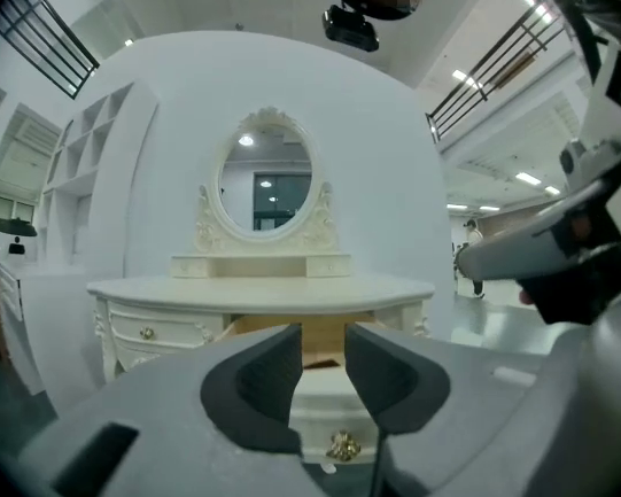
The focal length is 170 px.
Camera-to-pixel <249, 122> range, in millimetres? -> 764 mm
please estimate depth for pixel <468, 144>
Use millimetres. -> 2039 mm
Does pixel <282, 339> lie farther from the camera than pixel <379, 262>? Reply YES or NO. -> NO
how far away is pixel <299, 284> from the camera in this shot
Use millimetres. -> 523 mm
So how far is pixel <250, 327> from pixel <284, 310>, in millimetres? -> 123 mm
